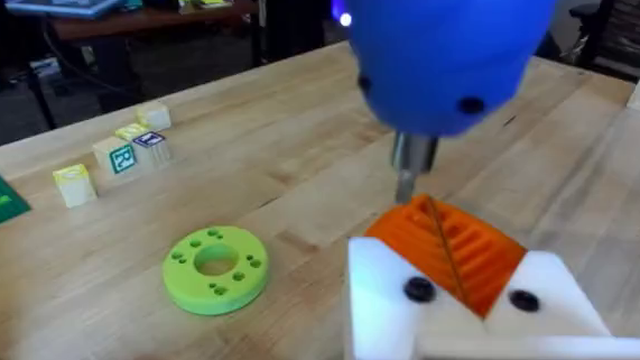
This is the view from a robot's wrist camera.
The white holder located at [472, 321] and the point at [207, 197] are 0.394m apart.
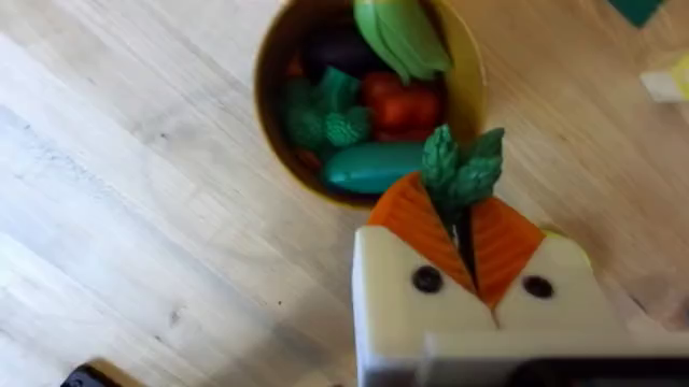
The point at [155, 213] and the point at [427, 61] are 0.259m apart.
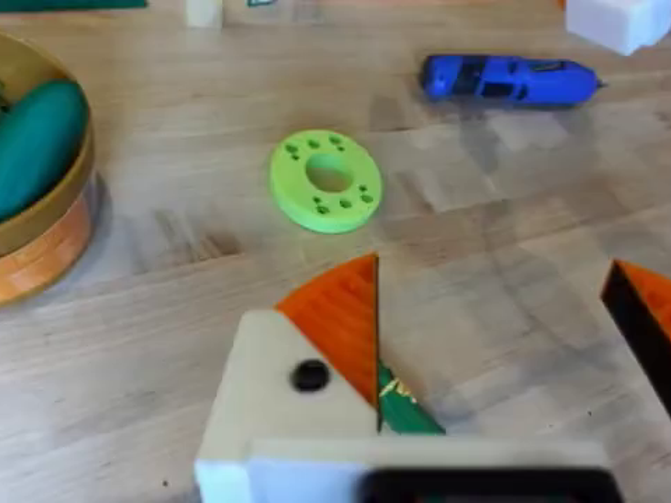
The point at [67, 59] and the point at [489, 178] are 0.370m apart.
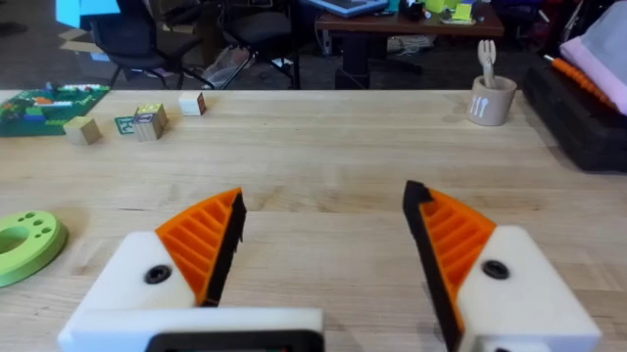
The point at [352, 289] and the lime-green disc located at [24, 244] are 0.326m apart.
